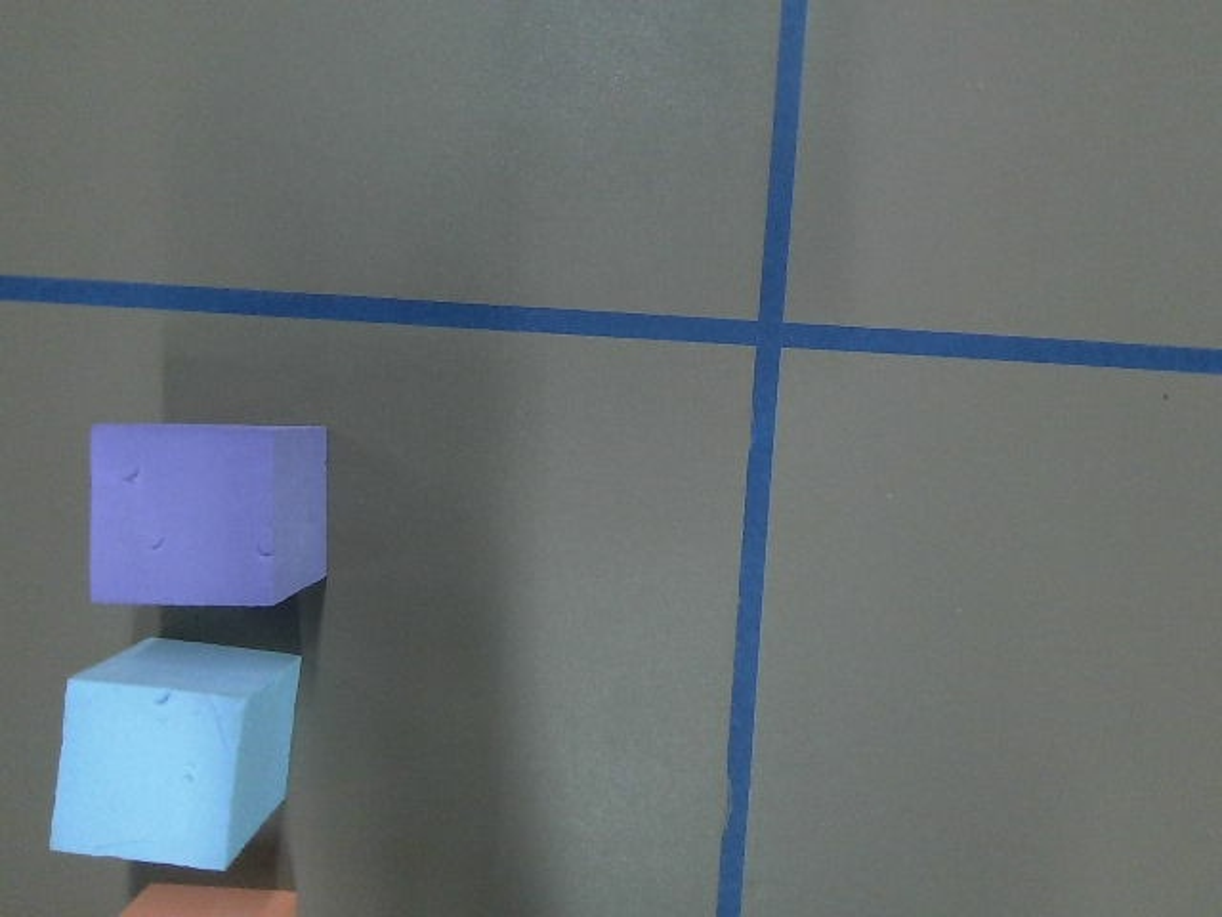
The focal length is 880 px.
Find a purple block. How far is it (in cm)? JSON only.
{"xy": [207, 511], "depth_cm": 29.4}
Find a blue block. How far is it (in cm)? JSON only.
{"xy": [170, 753], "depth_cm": 29.4}
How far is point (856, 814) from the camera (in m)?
0.366
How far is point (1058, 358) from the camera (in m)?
0.360
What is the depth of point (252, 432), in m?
0.294
